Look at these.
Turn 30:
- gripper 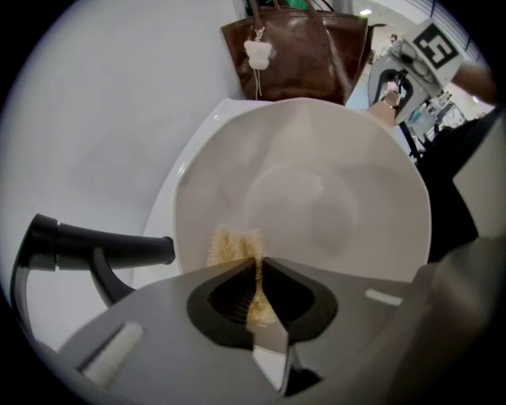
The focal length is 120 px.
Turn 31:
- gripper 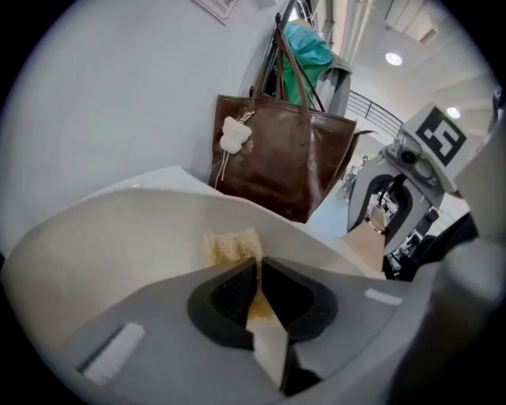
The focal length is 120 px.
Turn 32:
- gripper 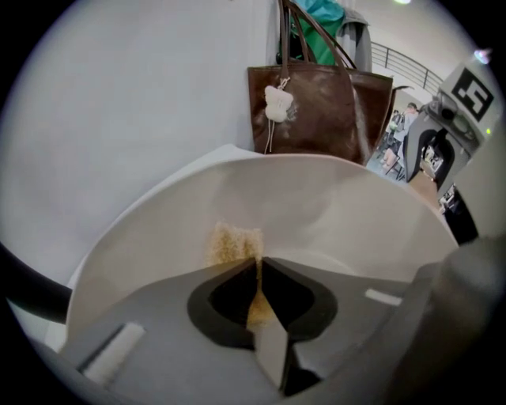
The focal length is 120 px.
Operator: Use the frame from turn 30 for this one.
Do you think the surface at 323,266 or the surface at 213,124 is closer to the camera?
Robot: the surface at 323,266
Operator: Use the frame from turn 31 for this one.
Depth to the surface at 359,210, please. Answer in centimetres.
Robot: Depth: 12.2 cm.
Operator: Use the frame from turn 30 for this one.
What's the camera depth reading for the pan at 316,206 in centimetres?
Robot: The depth is 18.3 cm.
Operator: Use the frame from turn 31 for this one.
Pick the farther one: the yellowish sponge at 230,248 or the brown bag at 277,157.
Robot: My answer is the brown bag.
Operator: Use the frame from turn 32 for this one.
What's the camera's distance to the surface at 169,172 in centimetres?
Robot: The depth is 17.9 cm.
